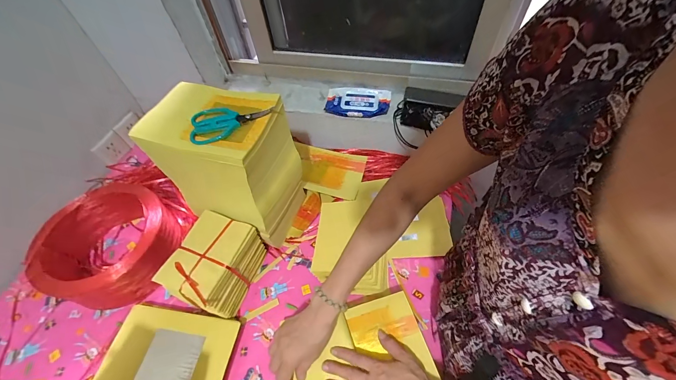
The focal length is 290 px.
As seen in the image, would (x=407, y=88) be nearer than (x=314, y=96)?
Yes

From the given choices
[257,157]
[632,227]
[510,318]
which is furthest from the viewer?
[257,157]

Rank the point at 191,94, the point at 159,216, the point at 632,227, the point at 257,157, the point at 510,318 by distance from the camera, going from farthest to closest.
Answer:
1. the point at 159,216
2. the point at 191,94
3. the point at 257,157
4. the point at 510,318
5. the point at 632,227

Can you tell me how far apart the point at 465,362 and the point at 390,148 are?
52.6cm

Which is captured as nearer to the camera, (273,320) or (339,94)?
(273,320)

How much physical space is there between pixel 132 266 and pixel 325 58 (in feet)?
2.18

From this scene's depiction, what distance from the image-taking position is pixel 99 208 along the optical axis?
2.218ft

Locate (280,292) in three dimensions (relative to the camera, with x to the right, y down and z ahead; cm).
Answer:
(-12.8, 22.8, 63.4)

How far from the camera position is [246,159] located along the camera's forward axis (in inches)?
18.61

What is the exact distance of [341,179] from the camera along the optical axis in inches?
30.48

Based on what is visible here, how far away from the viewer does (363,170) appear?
0.78 m

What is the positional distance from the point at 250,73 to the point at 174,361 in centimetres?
74.5

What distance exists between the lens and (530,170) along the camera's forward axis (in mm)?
226

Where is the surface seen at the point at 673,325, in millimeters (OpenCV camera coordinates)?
(186, 75, 159)

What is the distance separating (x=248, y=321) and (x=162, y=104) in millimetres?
459

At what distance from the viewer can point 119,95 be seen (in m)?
0.89

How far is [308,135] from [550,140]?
2.251ft

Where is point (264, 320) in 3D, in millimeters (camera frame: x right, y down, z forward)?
(-154, 274, 602)

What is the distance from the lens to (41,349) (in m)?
0.60

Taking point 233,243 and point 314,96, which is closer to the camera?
point 233,243

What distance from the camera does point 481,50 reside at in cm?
62.4

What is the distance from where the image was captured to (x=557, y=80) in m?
0.21

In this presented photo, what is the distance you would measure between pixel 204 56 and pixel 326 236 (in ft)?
2.16
